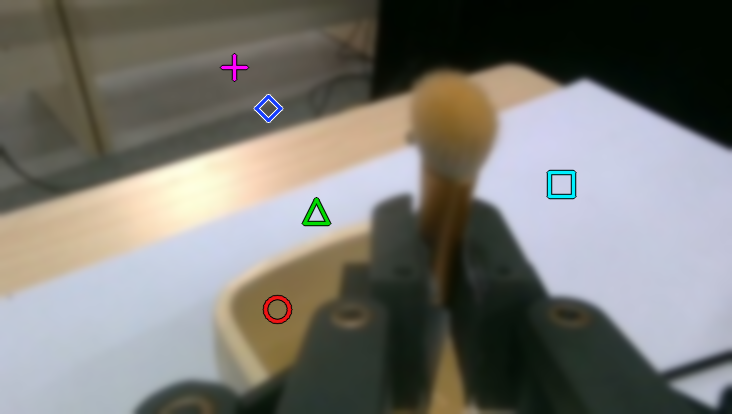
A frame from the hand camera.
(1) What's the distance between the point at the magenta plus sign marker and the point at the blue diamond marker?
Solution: 17.7 cm
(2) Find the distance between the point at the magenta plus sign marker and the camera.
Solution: 171.3 cm
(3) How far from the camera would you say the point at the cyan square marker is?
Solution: 41.7 cm
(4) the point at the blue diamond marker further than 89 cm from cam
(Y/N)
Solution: Y
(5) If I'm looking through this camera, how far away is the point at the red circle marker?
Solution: 17.7 cm
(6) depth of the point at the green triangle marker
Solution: 35.6 cm
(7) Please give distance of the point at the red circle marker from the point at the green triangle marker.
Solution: 18.2 cm
